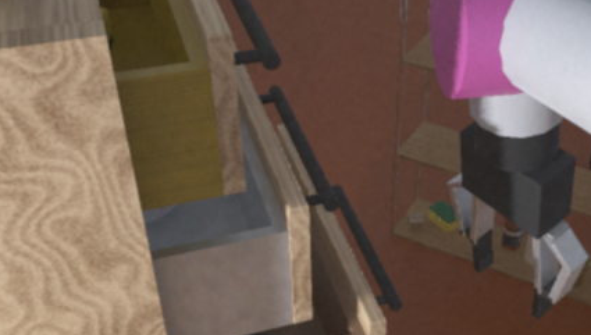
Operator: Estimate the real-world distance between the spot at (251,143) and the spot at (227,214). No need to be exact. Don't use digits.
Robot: eight centimetres
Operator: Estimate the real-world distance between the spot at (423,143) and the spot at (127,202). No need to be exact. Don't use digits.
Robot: one hundred seventy-seven centimetres
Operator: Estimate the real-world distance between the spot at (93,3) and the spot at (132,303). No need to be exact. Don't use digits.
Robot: sixteen centimetres
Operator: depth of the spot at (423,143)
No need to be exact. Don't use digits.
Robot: two hundred eleven centimetres
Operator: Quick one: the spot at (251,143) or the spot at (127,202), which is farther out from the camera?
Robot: the spot at (251,143)
